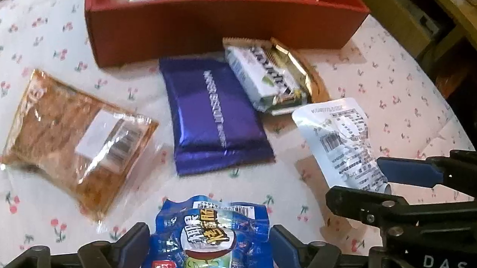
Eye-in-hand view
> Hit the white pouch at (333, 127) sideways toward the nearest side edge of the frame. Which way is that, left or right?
Right.
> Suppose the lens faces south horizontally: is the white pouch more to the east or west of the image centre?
West.
